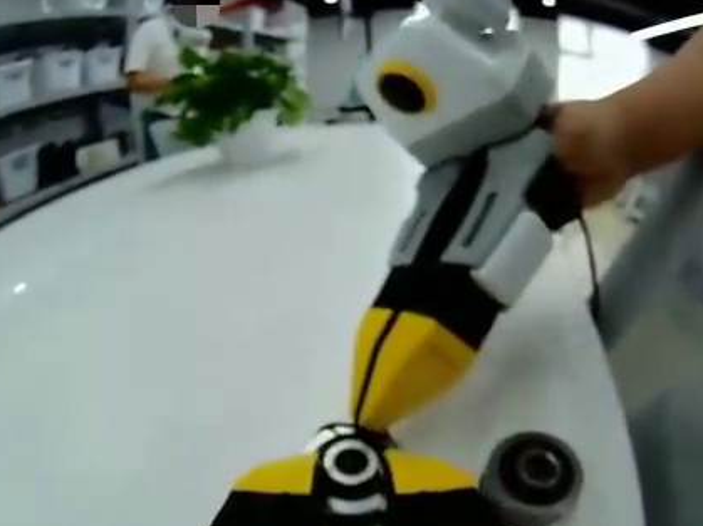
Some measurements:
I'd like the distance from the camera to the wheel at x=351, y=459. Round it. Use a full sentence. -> The camera is separated from the wheel at x=351, y=459 by 12 centimeters.
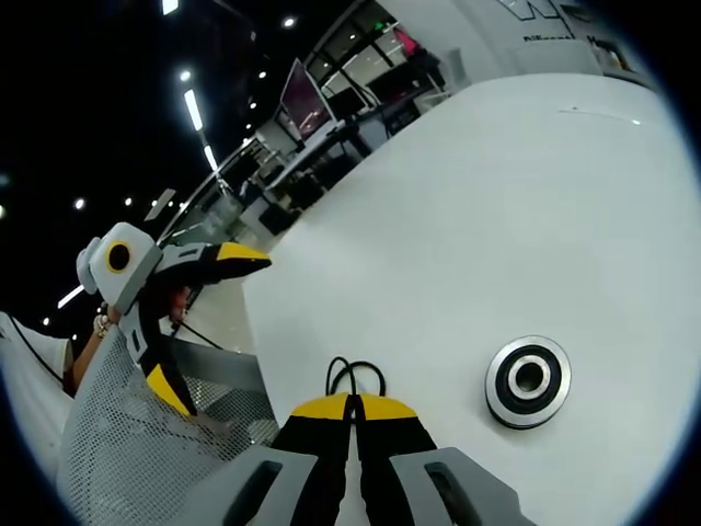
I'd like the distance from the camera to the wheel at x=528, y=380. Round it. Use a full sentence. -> The camera is separated from the wheel at x=528, y=380 by 7 centimeters.
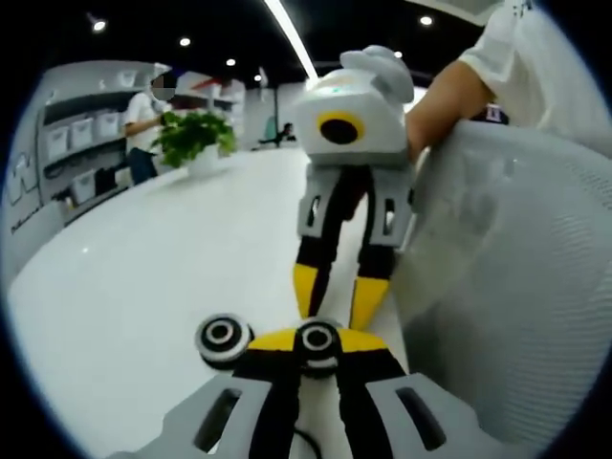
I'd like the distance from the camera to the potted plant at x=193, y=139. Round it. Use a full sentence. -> The camera is separated from the potted plant at x=193, y=139 by 59 centimeters.
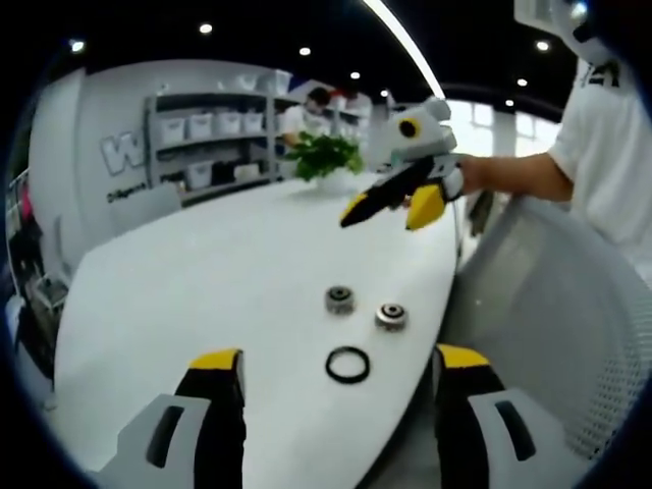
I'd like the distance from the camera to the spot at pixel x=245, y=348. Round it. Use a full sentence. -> The camera is separated from the spot at pixel x=245, y=348 by 22 centimeters.
